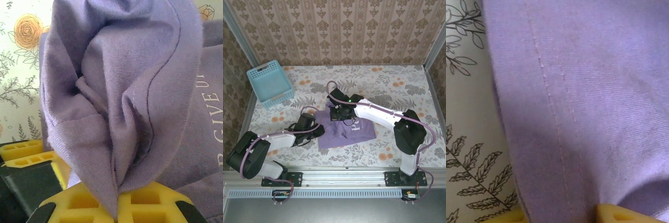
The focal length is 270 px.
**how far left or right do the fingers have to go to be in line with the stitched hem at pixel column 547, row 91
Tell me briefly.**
0.8 cm left, approximately.

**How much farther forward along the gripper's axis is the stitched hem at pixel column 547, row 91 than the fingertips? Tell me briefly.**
Looks like 1.6 cm.

